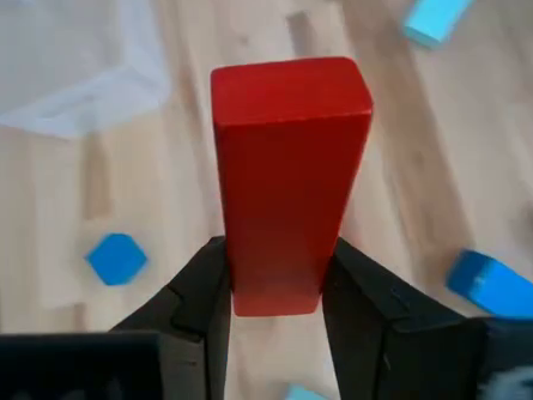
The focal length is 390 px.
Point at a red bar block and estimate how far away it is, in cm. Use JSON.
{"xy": [290, 105], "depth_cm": 6.0}
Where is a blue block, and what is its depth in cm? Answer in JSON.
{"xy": [484, 280], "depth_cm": 24.1}
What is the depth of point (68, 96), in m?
0.288
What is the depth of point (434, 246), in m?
0.274
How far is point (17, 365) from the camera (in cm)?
3.5
